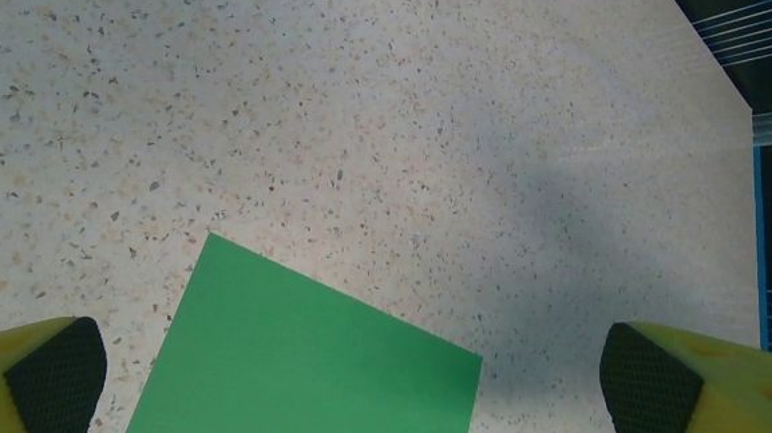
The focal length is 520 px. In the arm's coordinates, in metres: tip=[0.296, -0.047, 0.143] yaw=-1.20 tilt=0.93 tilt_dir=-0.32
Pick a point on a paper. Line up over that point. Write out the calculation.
Paper: at (303, 382)
Spot straight below the gripper: (119, 298)
Offset right in the image: about 0.084 m
Offset up in the image: about -0.041 m
Image right, in the arm's axes = (cos(yaw), sin(yaw)) = (cos(-1.20), sin(-1.20)) = (0.362, -0.932)
Image up, in the arm's axes = (-sin(yaw), cos(yaw)) = (0.932, 0.362)
Move = offset right * image right + offset up * image up = 0.084 * (0.362, -0.932) + (-0.041) * (0.932, 0.362) = (-0.008, -0.093) m
New position = tip + move = (0.296, -0.047) + (-0.008, -0.093) = (0.288, -0.140) m
Length of the move = sqrt((-0.008)^2 + (-0.093)^2) = 0.093 m
Lined up before moving (within 0.02 m)? 0.093 >= 0.02, so no
